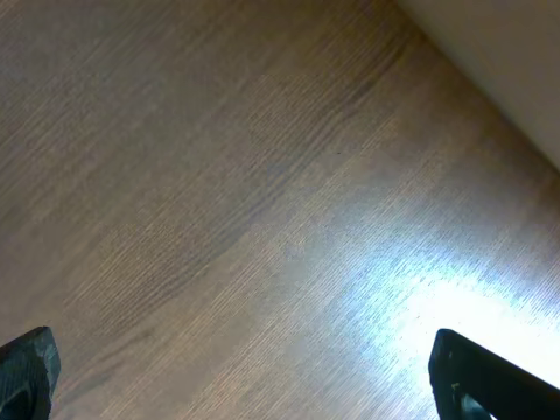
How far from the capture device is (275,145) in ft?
1.12

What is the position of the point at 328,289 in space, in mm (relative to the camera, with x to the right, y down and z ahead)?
(43, 73, 352)

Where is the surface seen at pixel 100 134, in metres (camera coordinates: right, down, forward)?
(-0.153, -0.064, 0.309)

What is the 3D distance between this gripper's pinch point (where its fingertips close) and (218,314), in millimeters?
247

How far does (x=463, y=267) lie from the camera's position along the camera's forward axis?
0.38 meters

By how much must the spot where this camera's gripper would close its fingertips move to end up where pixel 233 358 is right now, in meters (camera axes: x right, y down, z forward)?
(-0.032, 0.098, 0.239)

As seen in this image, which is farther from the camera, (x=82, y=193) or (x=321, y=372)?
(x=321, y=372)

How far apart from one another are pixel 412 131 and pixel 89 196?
0.982 feet

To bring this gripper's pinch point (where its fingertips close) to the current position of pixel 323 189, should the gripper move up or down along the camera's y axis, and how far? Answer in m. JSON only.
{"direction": "up", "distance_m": 0.053}

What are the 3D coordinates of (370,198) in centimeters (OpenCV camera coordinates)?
(8.3, -1.0, 36.0)

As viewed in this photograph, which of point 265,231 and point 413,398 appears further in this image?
point 413,398

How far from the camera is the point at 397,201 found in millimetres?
366

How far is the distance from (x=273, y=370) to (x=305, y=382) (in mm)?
32

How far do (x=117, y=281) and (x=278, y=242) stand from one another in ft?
0.47

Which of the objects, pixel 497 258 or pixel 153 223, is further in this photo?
pixel 497 258

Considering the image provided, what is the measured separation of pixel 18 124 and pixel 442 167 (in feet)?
1.26

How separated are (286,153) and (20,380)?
28.9 cm

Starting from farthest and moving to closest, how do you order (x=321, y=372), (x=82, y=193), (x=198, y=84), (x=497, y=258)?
(x=497, y=258) > (x=321, y=372) > (x=198, y=84) > (x=82, y=193)

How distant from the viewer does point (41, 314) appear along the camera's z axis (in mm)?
299

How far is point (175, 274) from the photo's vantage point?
12.70 inches

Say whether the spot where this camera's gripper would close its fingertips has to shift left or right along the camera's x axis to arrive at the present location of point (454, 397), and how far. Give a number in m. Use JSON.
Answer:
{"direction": "right", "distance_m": 0.048}

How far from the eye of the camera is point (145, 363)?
317 millimetres

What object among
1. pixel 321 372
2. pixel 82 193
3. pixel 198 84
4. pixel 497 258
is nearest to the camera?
pixel 82 193

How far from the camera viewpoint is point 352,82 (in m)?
0.36

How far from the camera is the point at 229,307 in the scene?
1.091 ft

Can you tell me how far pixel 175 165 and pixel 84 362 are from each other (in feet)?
0.61

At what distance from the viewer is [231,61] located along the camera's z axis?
0.33m
